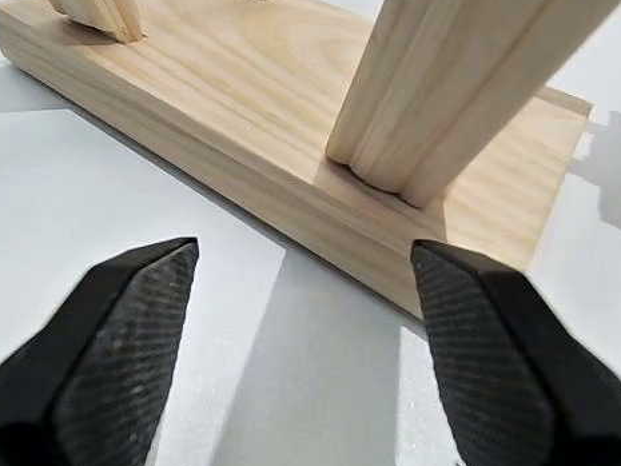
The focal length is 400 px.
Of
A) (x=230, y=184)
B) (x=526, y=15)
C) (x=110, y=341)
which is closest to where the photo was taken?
(x=110, y=341)

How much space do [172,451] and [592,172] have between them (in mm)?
225

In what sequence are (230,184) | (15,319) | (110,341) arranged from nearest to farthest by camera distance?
1. (110,341)
2. (15,319)
3. (230,184)

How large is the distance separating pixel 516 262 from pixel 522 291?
0.183 feet

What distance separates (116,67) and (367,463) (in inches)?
6.26

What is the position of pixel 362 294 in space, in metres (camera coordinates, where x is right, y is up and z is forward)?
(0.018, -0.021, 0.139)

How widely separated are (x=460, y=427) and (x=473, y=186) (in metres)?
0.084

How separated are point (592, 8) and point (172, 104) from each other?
12.3 centimetres

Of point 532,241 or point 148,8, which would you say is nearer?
point 532,241

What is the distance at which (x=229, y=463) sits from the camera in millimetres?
99

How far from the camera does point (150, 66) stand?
15.9 cm

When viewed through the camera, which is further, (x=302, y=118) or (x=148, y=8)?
(x=148, y=8)

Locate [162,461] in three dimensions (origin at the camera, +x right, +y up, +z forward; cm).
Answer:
(-3.6, -5.6, 9.8)

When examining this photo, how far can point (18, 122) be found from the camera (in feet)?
0.569

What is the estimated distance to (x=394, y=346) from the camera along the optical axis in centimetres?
12.7

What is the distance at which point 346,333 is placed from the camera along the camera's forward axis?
128 millimetres

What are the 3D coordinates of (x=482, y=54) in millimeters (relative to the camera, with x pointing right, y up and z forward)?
(38, 39, 90)

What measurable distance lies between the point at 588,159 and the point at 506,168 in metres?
0.104

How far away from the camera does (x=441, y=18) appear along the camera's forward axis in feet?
0.292

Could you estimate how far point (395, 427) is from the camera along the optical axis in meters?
0.110

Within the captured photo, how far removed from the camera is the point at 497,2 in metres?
0.083

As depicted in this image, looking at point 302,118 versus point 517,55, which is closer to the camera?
point 517,55

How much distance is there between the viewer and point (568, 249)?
0.553 feet
